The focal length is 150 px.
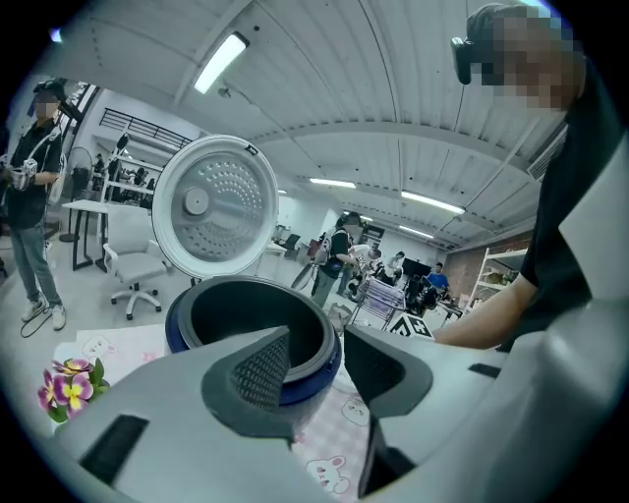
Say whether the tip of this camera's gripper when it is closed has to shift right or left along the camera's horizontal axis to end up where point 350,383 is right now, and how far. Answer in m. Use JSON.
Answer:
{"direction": "right", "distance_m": 0.104}

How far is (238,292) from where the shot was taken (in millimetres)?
282

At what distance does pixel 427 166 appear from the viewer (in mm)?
1904

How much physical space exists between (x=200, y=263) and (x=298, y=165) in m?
4.203

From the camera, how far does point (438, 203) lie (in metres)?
2.159

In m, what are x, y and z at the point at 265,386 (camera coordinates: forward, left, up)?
(0.066, 0.027, -0.075)

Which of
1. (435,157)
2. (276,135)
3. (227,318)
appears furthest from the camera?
(276,135)

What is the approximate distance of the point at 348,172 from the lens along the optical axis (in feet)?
10.826

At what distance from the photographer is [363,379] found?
0.236ft

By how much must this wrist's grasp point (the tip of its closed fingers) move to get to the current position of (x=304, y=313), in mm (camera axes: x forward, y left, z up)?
(191, 27, -72)

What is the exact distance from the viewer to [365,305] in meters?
1.672

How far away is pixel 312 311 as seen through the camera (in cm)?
28.9

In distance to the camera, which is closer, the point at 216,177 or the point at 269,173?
the point at 216,177

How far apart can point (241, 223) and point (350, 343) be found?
0.306m

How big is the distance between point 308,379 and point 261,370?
109 mm

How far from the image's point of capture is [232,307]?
275mm

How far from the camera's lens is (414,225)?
4146mm

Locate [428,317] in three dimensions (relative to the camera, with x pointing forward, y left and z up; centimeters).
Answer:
(265.6, -253.6, -139.8)

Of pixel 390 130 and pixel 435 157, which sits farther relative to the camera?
pixel 435 157

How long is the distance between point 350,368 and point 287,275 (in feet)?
11.936

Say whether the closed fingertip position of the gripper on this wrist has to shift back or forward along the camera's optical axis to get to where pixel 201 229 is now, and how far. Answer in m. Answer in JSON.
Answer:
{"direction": "forward", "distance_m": 0.113}

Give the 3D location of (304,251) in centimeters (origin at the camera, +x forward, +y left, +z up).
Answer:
(505.9, 30.2, 8.9)

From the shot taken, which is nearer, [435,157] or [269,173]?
[269,173]

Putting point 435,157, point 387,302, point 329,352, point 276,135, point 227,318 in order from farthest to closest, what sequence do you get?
1. point 276,135
2. point 435,157
3. point 387,302
4. point 227,318
5. point 329,352

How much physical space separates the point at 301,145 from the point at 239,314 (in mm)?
3425

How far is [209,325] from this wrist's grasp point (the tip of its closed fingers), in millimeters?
241

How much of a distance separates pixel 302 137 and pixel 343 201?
2882 mm
